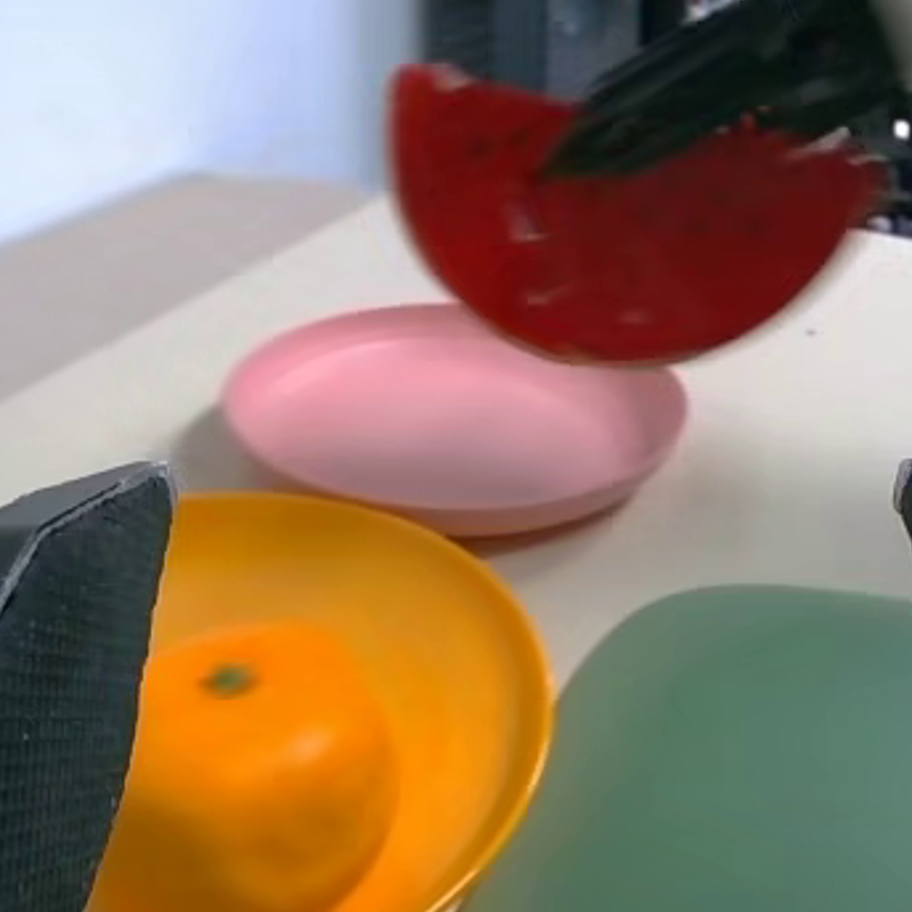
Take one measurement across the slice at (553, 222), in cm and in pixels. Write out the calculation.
Actual span ~ 12.8 cm
Opposite edges: (396, 192), (818, 273)
Span in pixels = sqrt((818 - 396)**2 + (273 - 192)**2) = 430 px
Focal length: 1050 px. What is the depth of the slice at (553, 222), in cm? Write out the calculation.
Distance from the camera = focal length * actual span / span in pixels = 1050 * 12.8 / 430 = 31.3 cm
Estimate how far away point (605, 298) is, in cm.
32.2
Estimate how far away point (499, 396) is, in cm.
47.0
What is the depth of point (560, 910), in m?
0.232
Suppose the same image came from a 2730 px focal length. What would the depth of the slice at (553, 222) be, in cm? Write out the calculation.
Distance from the camera = focal length * actual span / span in pixels = 2730 * 12.8 / 430 = 81.3 cm
